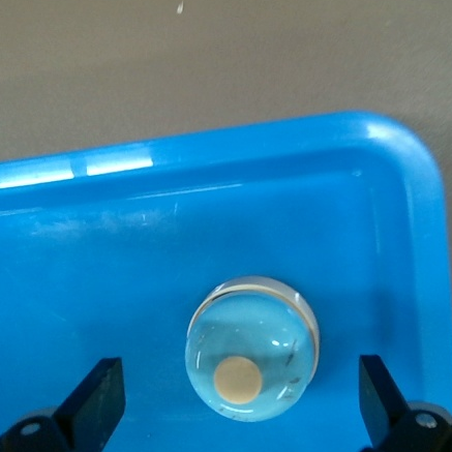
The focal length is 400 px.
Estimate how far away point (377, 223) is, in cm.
18.8
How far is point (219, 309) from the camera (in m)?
0.18
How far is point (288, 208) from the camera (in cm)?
19.4
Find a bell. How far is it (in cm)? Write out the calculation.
Position in the image: (250, 348)
Opposite edges: (252, 276), (252, 421)
Apparent size = 421 - 276 = 145 px
Physical size: about 6.4 cm
Depth = focal length * physical size / apparent size = 400 * 6.4 / 145 = 17.7 cm
